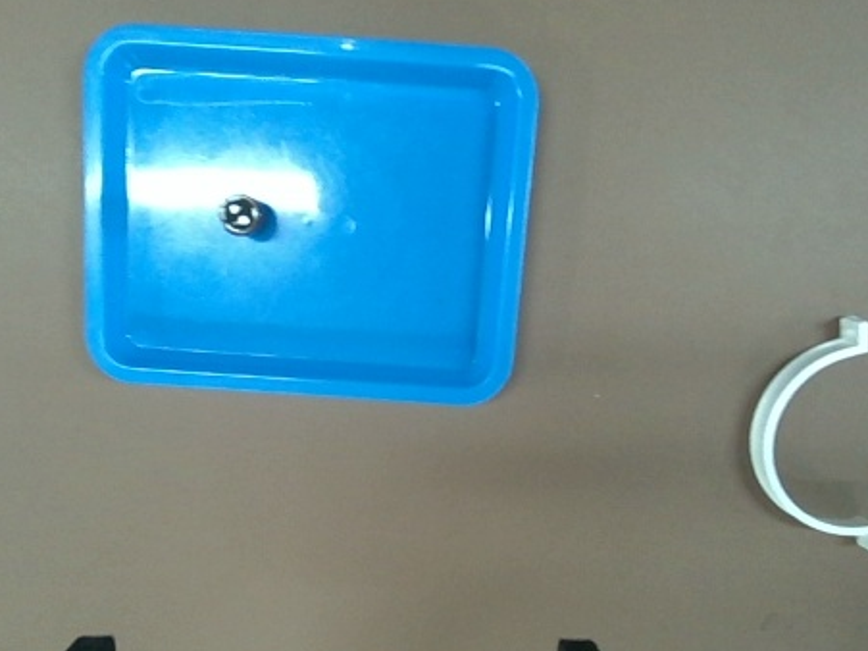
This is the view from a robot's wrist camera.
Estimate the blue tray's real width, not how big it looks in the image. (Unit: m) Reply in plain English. Somewhere near 0.332 meters.
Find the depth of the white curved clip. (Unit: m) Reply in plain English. Estimated at 0.583 meters.
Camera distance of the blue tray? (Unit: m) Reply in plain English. 0.594 meters.
